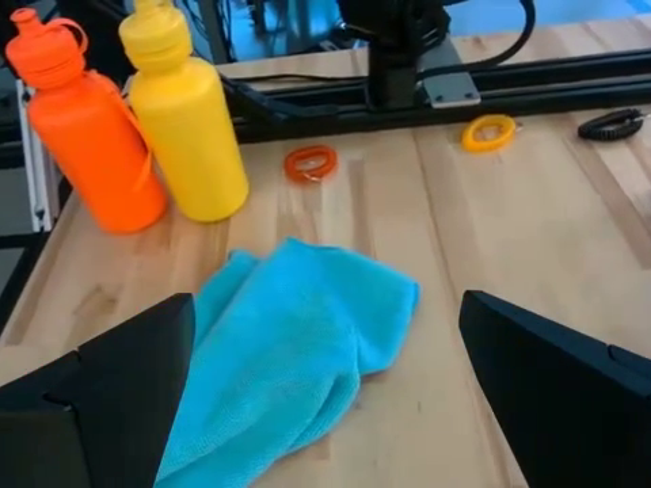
Input: The yellow bottle at 176,88: offset from the fingertips, in the hand frame?
Output: 9.9 centimetres left, 4.7 centimetres up, 24.8 centimetres forward.
Input: What distance along the pointing axis separates the jaws from the teal cloth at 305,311?
Output: 16.8 centimetres.
Input: need to line the fingers up with the orange bottle at 83,121, which way, left or right?
Output: Left.
Input: Is the gripper's aim off the teal cloth by no more than 5 centimetres?
Output: No.
Input: Seen from my wrist camera, is the orange bottle at 83,121 above or below my line, and how far?
Output: 2.4 centimetres up.
Input: Tell me how much farther the gripper must advance to line up with the orange bottle at 83,121.
Output: 24.9 centimetres.
